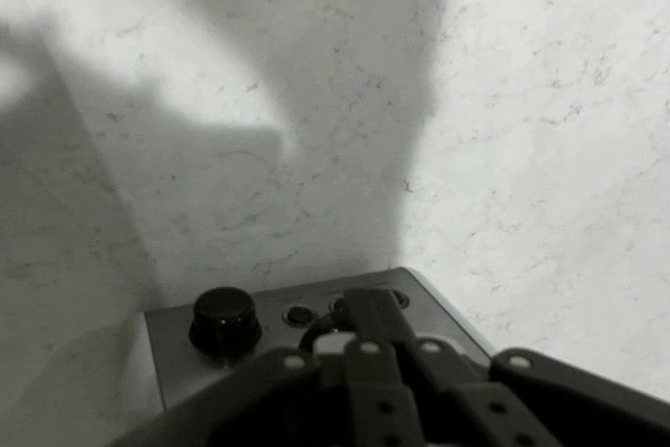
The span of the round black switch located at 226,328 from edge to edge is three centimetres.
